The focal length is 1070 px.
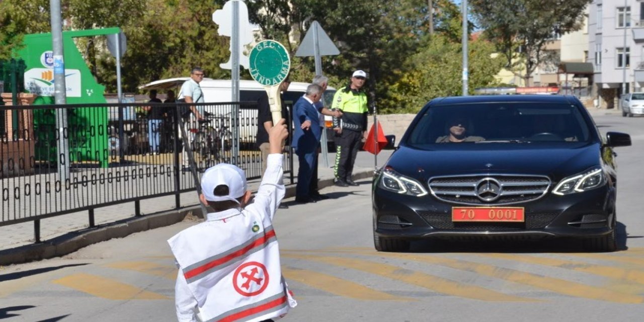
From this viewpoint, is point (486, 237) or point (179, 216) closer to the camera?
point (486, 237)

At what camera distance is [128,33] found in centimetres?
4266

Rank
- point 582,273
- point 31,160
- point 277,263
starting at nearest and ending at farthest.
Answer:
point 277,263 < point 582,273 < point 31,160

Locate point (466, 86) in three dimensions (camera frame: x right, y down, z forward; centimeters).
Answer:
(506, -260, 3759)

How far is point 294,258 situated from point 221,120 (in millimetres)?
5211

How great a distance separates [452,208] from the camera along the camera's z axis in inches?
350

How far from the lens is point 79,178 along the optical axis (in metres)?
11.0

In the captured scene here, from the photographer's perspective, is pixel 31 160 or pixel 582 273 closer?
pixel 582 273

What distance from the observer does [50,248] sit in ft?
33.2

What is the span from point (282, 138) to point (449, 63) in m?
39.0

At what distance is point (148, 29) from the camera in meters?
46.5

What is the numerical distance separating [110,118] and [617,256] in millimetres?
5553

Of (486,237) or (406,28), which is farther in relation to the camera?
(406,28)

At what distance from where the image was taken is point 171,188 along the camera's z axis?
1302cm

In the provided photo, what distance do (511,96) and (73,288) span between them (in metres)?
4.91

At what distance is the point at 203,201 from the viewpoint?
14.0ft

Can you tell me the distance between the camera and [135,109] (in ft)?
39.5

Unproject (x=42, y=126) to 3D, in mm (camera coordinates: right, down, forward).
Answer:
(-2704, -338, 10352)

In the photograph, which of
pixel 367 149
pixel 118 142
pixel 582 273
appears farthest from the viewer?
pixel 367 149

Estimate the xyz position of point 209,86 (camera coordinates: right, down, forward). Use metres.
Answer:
(-2.96, -1.95, 28.17)

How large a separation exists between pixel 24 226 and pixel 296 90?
17925mm

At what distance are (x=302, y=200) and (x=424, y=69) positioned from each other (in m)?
27.8

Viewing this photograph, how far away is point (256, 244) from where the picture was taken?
428 centimetres
